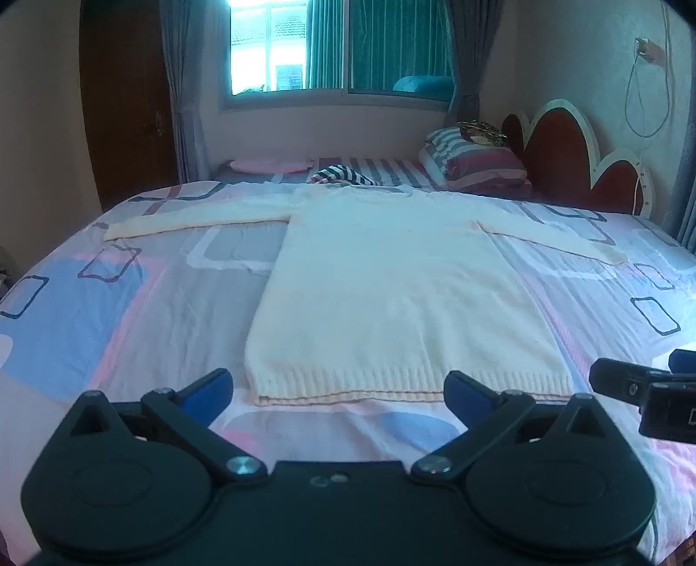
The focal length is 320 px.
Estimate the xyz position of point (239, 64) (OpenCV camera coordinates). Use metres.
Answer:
(-0.734, -1.663, 1.828)

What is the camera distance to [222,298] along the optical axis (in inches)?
15.44

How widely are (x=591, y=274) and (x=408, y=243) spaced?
372mm

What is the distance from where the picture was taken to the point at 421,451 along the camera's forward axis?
23.7 centimetres

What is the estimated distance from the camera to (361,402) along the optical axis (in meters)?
0.28

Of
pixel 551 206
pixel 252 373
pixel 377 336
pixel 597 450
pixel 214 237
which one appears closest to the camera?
pixel 597 450

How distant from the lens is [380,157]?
2.13 m

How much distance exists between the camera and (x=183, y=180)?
1.98 m

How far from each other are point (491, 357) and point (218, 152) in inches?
89.36

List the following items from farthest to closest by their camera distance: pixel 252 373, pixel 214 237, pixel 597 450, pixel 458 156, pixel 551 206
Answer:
pixel 458 156 → pixel 551 206 → pixel 214 237 → pixel 252 373 → pixel 597 450

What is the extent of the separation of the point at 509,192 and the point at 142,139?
248.7 cm

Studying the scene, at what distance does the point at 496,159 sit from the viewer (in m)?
1.48

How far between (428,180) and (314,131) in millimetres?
861

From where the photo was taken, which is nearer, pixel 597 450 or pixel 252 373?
pixel 597 450

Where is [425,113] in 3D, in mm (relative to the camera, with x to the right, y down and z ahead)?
(592, -1258, 1953)

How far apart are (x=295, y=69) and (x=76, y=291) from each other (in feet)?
7.27

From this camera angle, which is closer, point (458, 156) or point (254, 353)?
point (254, 353)

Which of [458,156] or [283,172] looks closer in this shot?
[458,156]

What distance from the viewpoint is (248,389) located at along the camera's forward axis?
28.2cm

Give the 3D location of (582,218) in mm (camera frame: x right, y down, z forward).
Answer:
(692, -216, 715)

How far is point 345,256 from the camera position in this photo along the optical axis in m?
0.48

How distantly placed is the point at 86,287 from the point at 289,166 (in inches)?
65.50

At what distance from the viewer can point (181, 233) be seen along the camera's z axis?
1.771ft
